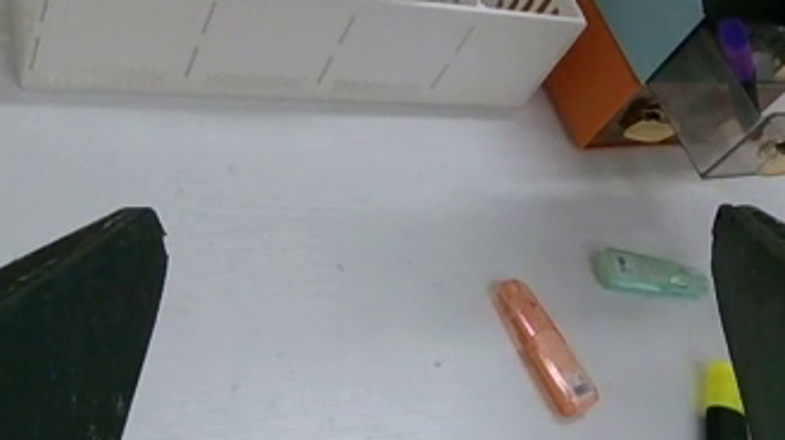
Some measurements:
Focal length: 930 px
Operator: The gripper must shift which way to line up with the orange marker at pixel (543,348), left or right? Answer in a sentence.
Robot: To bring the tool in line with the orange marker at pixel (543,348), nudge it right.
Operator: What's the remaining forward stroke to the orange marker at pixel (543,348)? Answer in a sentence.
Robot: Depth-wise, along the approach, the orange marker at pixel (543,348) lies in front of the fingers by 14.9 cm.
